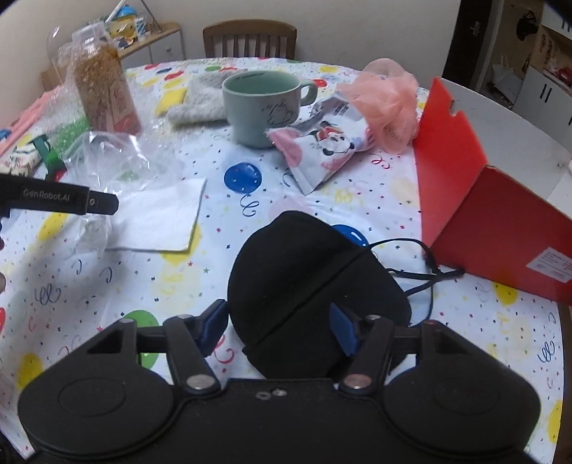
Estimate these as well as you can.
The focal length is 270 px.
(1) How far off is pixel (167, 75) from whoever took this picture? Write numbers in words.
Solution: Forty-six centimetres.
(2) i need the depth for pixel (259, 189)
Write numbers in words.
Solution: Twenty-five centimetres.
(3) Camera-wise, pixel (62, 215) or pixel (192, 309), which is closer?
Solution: Pixel (192, 309).
